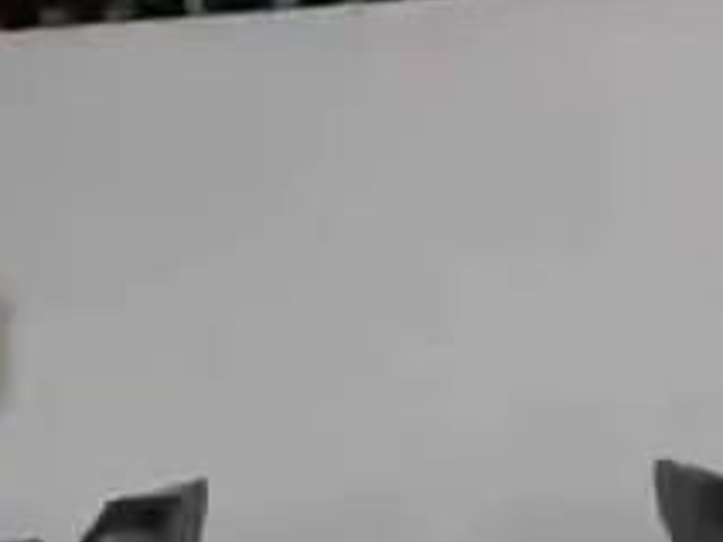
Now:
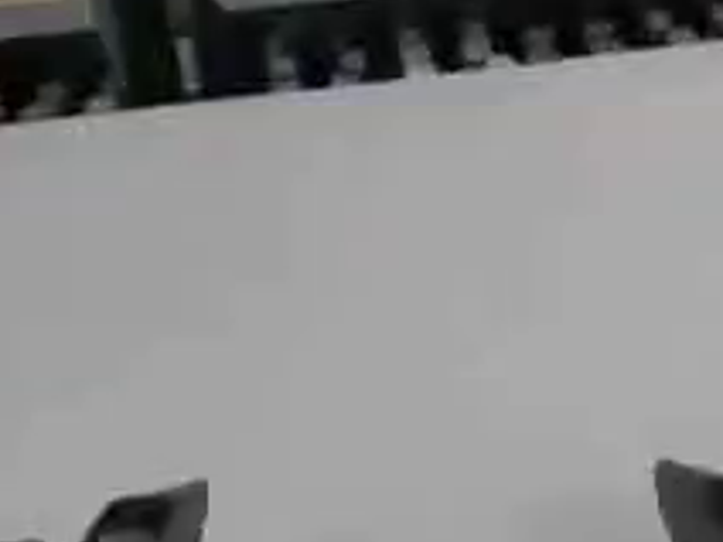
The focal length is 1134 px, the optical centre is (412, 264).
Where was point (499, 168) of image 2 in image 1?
[490, 88]
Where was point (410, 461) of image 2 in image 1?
[394, 345]
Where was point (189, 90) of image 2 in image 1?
[192, 16]
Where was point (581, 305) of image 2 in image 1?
[561, 213]
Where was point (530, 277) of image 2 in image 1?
[514, 188]
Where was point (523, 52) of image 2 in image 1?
out of view
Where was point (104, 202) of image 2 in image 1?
[110, 108]
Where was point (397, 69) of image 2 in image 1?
out of view
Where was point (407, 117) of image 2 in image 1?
[404, 39]
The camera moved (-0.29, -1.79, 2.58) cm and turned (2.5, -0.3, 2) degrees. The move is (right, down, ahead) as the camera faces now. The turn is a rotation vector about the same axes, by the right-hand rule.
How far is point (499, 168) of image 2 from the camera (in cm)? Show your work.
In image 1: (490, 88)
Lens distortion: small
Without the rotation = (490, 88) rotated by (-2.5, 0.3, -2) degrees = (490, 136)
Disparity in y = 136 − 168 = -32 px
Pixels from centre = 136 − 264 = -128 px
Depth = (focal length × move down − pixels from centre × move ahead) ÷ disparity = (1134 × (-1.79) − (-128) × 2.58) ÷ (-32) = (-2029.86 − (-330.24)) ÷ (-32) = -1699.62 ÷ (-32) = 53.1 cm
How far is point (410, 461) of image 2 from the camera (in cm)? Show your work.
In image 1: (394, 345)
Lens distortion: small
Without the rotation = (394, 345) rotated by (-2.5, 0.3, -2) degrees = (404, 395)
Disparity in y = 395 − 461 = -66 px
Pixels from centre = 395 − 264 = 131 px
Depth = (focal length × move down − pixels from centre × move ahead) ÷ disparity = (1134 × (-1.79) − 131 × 2.58) ÷ (-66) = (-2029.86 − 337.98) ÷ (-66) = -2367.84 ÷ (-66) = 35.9 cm
